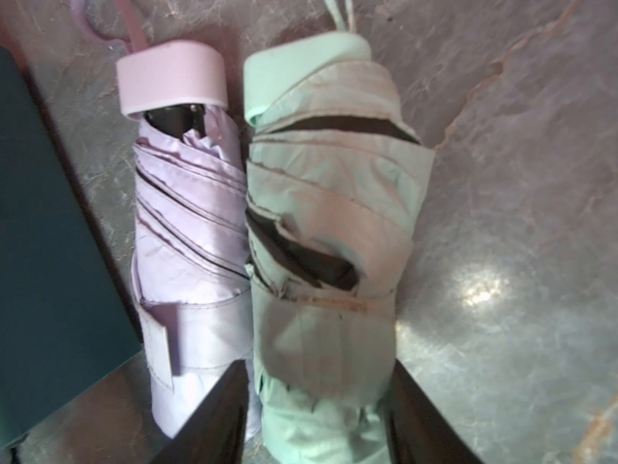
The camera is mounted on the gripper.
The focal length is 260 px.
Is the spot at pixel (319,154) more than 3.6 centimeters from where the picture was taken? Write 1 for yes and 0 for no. 1
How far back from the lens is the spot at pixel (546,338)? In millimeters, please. The depth is 112 millimeters.
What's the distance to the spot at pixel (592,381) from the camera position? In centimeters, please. Close to 11.0 centimeters.
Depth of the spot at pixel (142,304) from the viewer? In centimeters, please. It's about 12.4 centimeters away.
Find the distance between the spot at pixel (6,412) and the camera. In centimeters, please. Roughly 11.8 centimeters from the viewpoint.
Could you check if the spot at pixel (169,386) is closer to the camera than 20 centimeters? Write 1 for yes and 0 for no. 1
